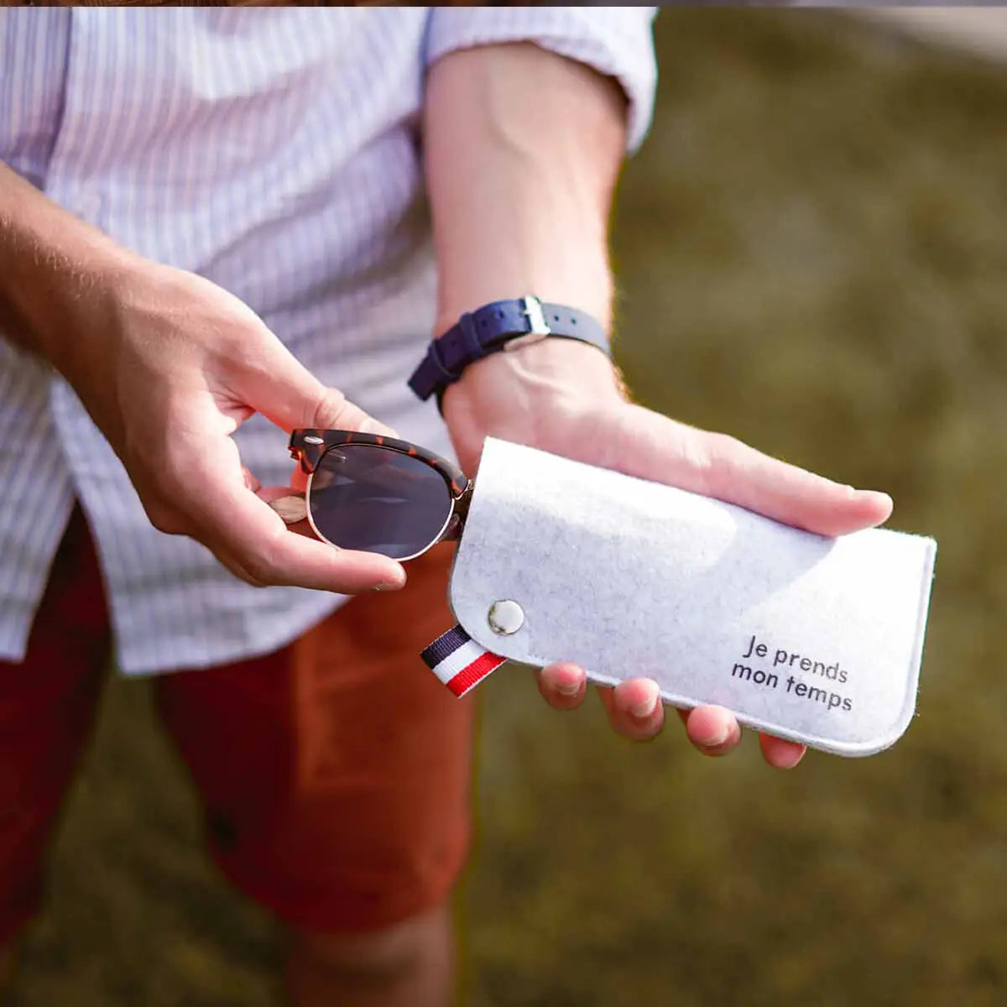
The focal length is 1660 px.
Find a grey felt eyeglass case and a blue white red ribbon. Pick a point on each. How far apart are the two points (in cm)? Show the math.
Grey felt eyeglass case: pixel (696, 599), depth ~ 56.4 cm
Blue white red ribbon: pixel (460, 660), depth ~ 56.4 cm
Gap across the image ~ 8.3 cm
Depth gap = 56.4 - 56.4 = 0.0 cm
Total distance = sqrt(gap across the image**2 + depth gap**2) = sqrt(8.3**2 + 0.0**2) = 8.3 cm
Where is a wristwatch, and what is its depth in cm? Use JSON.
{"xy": [499, 336], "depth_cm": 62.3}
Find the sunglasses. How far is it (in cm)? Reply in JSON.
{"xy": [377, 493], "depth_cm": 56.6}
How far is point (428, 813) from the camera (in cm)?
75.0
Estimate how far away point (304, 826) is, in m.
0.732
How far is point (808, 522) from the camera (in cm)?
57.2
